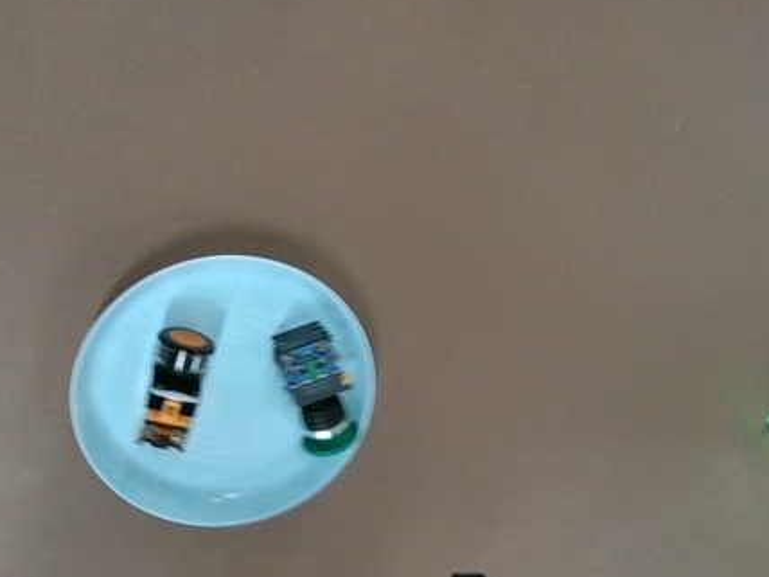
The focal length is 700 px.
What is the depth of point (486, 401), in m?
0.484
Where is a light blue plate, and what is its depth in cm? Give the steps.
Location: (245, 470)
Edge pixels: (70, 390), (374, 390)
Apparent size = 374 - 70 = 304 px
Physical size ~ 18.5 cm
Depth = focal length * physical size / apparent size = 700 * 18.5 / 304 = 42.6 cm
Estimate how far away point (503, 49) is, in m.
0.396
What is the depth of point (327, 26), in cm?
37.4
